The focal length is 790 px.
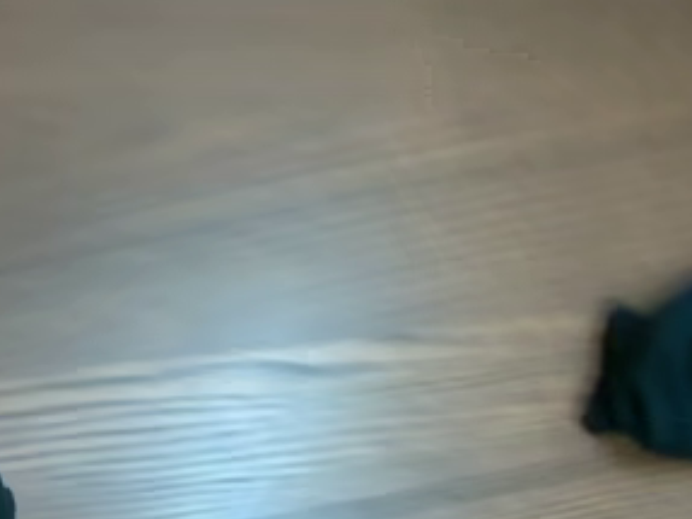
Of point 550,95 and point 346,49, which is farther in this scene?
point 550,95

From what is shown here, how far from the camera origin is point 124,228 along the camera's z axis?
36.5cm

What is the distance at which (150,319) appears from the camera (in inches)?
13.86

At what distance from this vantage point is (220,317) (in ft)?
1.18

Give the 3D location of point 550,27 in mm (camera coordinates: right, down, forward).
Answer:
(130, -147, 485)

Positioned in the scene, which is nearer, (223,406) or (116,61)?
(223,406)

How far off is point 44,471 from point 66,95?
17.5 centimetres

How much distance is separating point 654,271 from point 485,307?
11.2cm

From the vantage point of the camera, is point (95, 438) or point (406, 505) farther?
point (406, 505)

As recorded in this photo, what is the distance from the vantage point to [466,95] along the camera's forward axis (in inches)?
17.58

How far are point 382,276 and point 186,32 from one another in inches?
6.46

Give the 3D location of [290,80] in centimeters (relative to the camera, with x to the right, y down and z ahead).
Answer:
(-2.9, -9.5, 41.8)

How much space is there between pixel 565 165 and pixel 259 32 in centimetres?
18.9

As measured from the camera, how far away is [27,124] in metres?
0.37

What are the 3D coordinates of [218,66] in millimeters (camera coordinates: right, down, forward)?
(-66, -101, 409)

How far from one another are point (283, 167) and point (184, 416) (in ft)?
0.43

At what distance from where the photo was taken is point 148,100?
0.39 m

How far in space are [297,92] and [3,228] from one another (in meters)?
0.16

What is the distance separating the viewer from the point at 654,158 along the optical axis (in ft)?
1.54

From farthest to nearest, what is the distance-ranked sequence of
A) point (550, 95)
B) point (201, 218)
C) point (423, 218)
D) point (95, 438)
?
point (550, 95) > point (423, 218) > point (201, 218) > point (95, 438)

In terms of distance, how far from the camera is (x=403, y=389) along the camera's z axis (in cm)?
37.1

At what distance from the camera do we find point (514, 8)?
1.585 feet

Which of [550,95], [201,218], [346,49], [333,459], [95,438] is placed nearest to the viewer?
[95,438]
